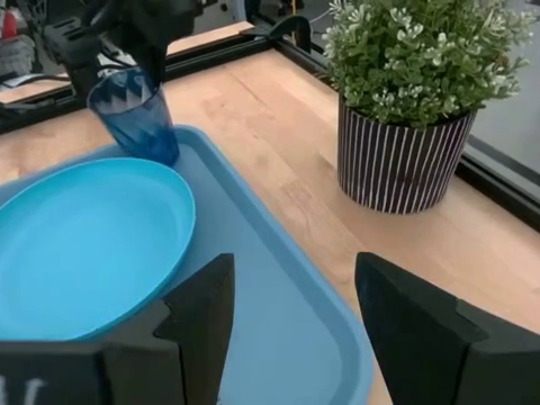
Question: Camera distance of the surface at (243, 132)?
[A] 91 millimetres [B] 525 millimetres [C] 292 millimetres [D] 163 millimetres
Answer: B

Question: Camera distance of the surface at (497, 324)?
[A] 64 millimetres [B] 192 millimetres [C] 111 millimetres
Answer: A

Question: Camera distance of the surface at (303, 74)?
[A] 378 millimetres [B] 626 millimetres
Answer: B

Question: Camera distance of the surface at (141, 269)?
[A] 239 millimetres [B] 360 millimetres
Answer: B

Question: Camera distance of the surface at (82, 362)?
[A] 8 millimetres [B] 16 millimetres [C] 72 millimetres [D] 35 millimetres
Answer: D

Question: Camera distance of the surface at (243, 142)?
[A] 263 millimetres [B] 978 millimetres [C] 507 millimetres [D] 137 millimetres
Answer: C

